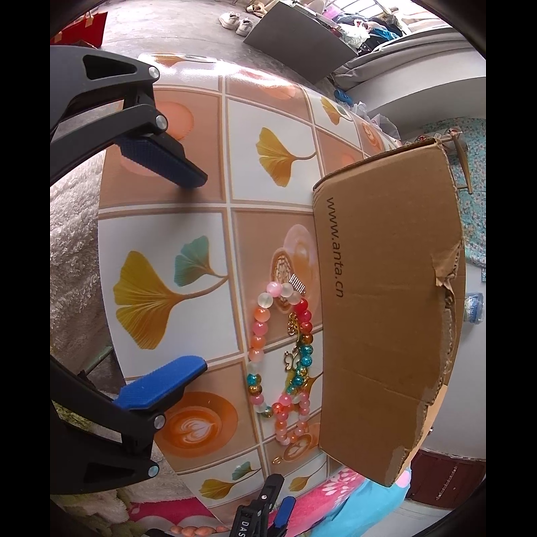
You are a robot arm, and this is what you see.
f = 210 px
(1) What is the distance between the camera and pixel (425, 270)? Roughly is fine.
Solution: About 9 cm
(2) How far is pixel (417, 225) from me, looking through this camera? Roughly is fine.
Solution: About 9 cm
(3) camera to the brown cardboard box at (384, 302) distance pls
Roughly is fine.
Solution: About 11 cm
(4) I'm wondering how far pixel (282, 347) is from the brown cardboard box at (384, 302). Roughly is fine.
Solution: About 8 cm
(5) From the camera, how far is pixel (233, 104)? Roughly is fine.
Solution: About 12 cm
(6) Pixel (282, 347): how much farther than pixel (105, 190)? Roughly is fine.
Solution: About 6 cm
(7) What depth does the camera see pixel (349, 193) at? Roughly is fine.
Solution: About 13 cm
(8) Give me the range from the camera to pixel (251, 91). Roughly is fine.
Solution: About 13 cm
